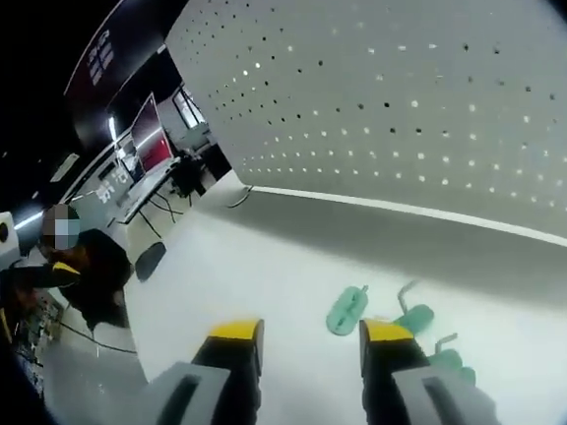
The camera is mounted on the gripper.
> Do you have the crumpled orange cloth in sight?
No
> Do you have the hooks in sight?
Yes
> Tell me how far into the scene the point at (154, 269) sits, measured from the camera. Reply in plain English.
The distance between the lens and the point at (154, 269) is 378 mm.
> How far back from the lens is the point at (317, 306)? Reply in plain English.
The range from the camera to the point at (317, 306) is 181 mm.
